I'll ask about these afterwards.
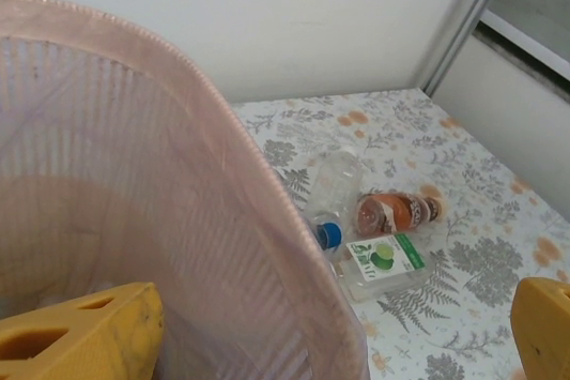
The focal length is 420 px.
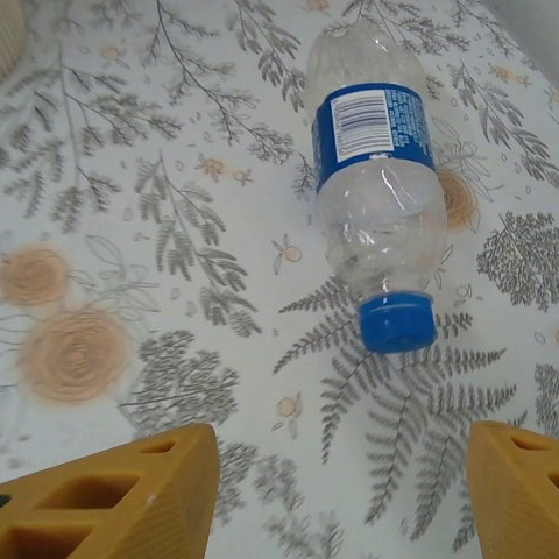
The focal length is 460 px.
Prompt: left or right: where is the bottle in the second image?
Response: right

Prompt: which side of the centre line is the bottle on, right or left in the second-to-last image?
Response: right

